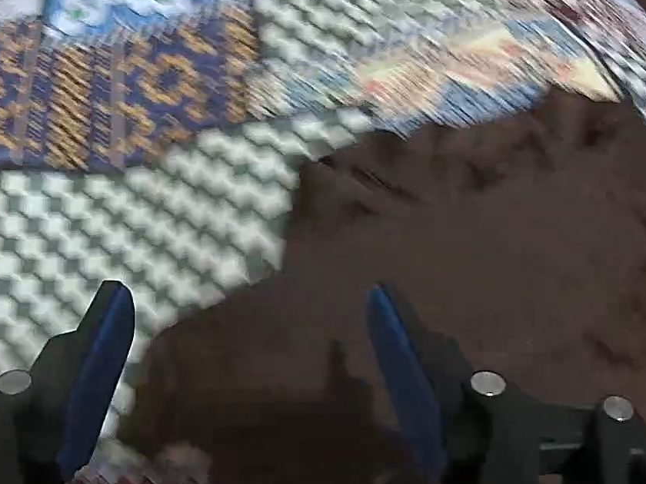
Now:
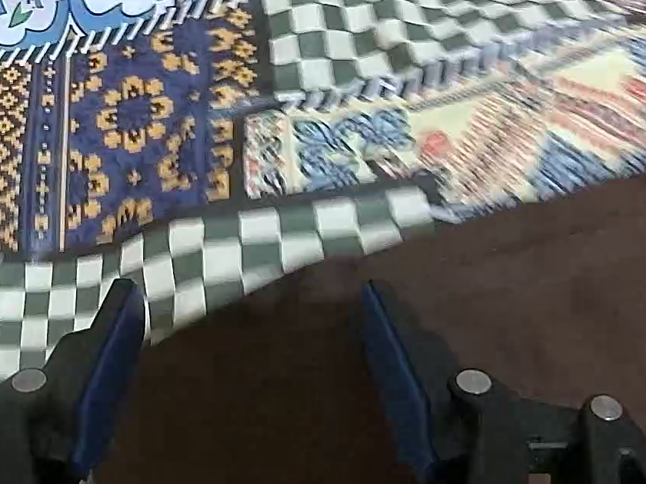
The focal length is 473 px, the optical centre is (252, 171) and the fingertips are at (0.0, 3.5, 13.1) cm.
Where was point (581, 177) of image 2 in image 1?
[471, 102]
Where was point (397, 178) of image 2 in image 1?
[348, 105]
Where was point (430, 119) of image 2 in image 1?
[370, 74]
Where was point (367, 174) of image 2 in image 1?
[329, 103]
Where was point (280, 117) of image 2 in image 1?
[271, 76]
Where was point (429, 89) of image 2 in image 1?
[370, 59]
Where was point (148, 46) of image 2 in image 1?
[178, 36]
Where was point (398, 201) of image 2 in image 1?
[350, 118]
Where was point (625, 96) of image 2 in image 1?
[505, 55]
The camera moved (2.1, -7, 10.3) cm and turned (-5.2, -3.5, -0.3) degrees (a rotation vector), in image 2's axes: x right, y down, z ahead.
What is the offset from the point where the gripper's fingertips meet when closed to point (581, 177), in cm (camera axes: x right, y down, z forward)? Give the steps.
Same point in image 1: (471, 102)
Lens distortion: too large to triangulate
Depth ≈ 16.0 cm
Right of the camera ≈ 13.5 cm
Down from the camera ≈ 0.3 cm
Offset = (right, down, depth) - fingertips = (13.5, 0.3, 16.0) - (0.0, 3.5, 13.1) = (13.5, -3.2, 2.9) cm
Between the fingers? no
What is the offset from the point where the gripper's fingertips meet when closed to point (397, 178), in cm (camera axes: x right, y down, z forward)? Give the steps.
Same point in image 1: (348, 105)
Lens distortion: small
Without the rotation = (348, 105) rotated by (5.2, 3.5, 0.3) degrees = (381, 60)
Disparity in y = 60 - 178 = -118 px
Pixels from centre = 60 - 171 = -111 px
Depth = (focal length * move down - pixels from centre * move ahead) / disparity = (473 * (-7) - (-111) * 10.3) / (-118) = (-3311 - (-1143.3)) / (-118) = -2167.7 / (-118) = 18.4 cm
Right of the camera ≈ 5.8 cm
Down from the camera ≈ 0.3 cm
Offset = (right, down, depth) - fingertips = (5.8, 0.3, 18.4) - (0.0, 3.5, 13.1) = (5.8, -3.2, 5.3) cm
Between the fingers? no
